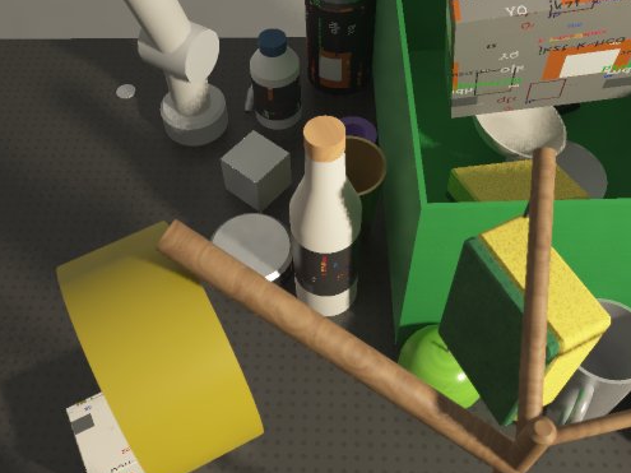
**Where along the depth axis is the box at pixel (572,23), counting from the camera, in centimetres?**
55.3

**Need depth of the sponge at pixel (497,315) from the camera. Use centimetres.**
29.7

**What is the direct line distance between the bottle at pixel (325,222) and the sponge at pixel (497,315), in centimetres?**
26.5

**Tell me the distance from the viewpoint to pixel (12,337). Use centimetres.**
66.6

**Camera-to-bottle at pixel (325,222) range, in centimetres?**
54.9

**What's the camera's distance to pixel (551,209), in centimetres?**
27.1

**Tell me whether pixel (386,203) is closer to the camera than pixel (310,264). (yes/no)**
No.

